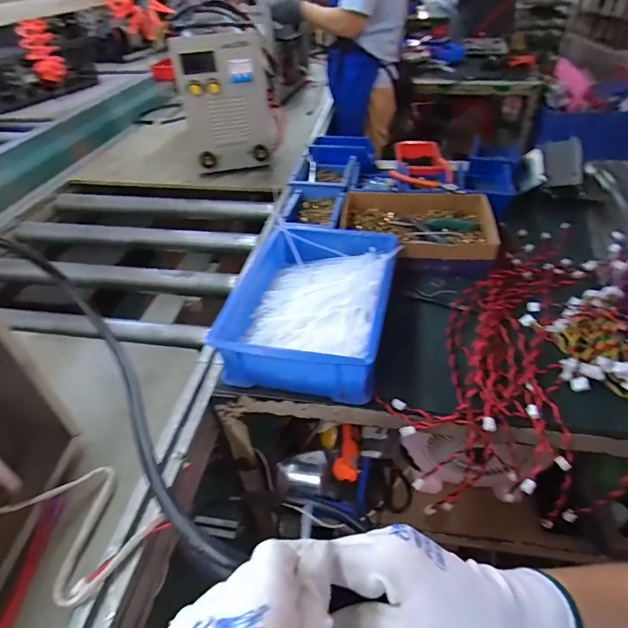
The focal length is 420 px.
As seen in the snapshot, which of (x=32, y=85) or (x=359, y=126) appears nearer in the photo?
(x=359, y=126)

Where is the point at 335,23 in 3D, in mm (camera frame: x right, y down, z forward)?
(69, -951, 1369)

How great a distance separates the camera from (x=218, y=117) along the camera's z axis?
3.444ft

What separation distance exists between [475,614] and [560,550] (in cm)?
67.1

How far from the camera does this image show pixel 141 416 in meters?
0.35

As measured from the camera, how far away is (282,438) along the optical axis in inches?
32.57

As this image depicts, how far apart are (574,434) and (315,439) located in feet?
1.73

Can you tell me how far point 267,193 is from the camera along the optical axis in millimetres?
1151

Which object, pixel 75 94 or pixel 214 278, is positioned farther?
pixel 75 94

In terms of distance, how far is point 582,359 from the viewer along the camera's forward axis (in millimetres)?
569

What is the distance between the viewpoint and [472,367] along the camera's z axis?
52.9cm

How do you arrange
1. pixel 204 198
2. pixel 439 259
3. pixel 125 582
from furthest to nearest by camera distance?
pixel 204 198 → pixel 439 259 → pixel 125 582

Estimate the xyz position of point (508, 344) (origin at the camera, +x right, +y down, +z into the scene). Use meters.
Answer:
(0.266, 0.042, 0.574)

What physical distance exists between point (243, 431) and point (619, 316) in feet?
1.81

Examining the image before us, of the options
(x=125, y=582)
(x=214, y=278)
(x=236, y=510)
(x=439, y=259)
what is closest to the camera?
(x=125, y=582)

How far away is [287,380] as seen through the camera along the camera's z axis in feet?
1.72

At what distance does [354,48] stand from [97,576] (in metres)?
1.55

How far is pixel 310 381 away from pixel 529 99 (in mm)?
2018

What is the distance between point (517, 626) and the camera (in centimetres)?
23.7

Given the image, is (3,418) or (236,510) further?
(236,510)

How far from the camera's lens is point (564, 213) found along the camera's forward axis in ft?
2.78

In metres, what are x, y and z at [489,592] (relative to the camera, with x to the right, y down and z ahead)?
(0.102, 0.162, 0.244)

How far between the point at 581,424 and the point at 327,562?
404 mm
